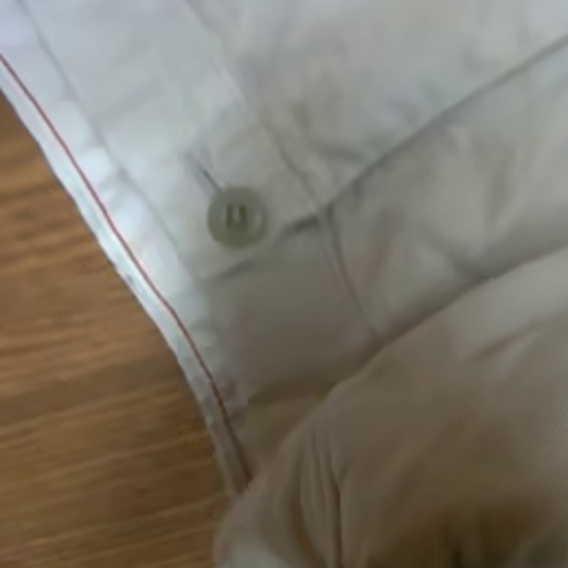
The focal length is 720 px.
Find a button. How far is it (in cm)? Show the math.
Pixel: (235, 213)
Edges: (209, 218), (266, 218)
Size in the image = 266 − 209 = 57 px
Actual size ≈ 1.7 cm
Distance = focal length × actual size / size in the image = 720 × 1.7 / 57 = 21.5 cm
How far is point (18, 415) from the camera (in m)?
0.226
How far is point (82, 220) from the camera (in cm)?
21.4
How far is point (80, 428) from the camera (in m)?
0.228
